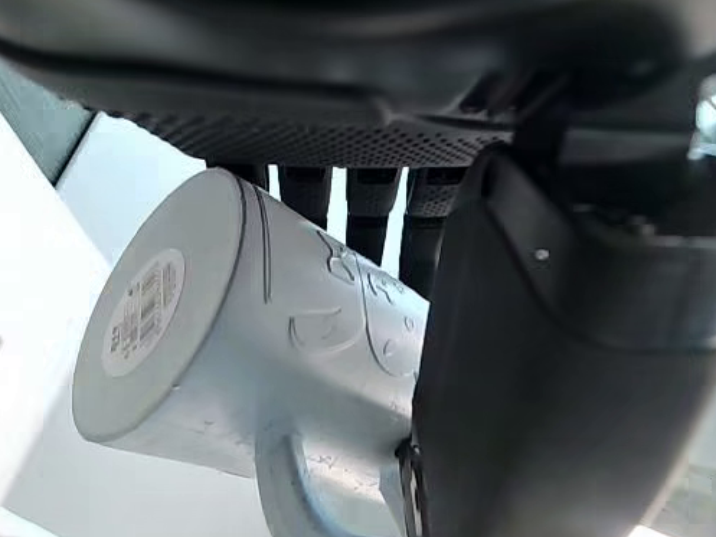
Of the surface at <679, 98> and the cup @ <232, 343>, the camera is closer to the surface at <679, 98>.
A straight line from the cup @ <232, 343> to the surface at <175, 213> would be 0.041 m long.
The distance from the camera to the surface at <175, 213> is 0.097 m.
The distance between the lens and the surface at <115, 418> is 0.077 m.
